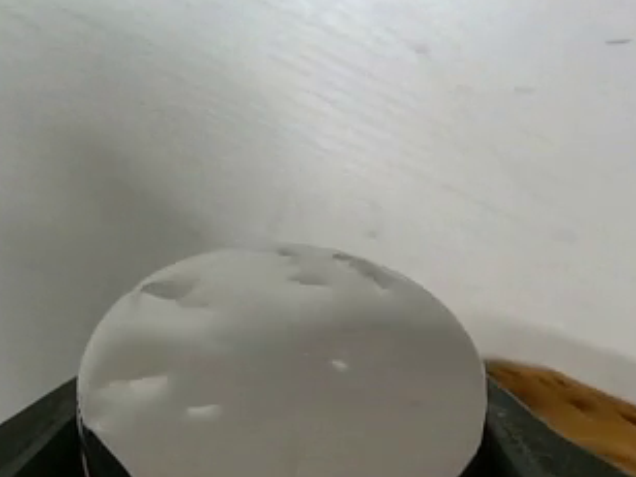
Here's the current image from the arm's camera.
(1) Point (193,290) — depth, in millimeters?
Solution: 119
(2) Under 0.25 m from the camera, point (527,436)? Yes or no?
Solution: Yes
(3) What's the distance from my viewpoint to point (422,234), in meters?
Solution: 0.268
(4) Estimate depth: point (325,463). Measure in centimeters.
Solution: 9.7
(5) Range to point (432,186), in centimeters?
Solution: 26.3
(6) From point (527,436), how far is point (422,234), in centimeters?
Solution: 16.5
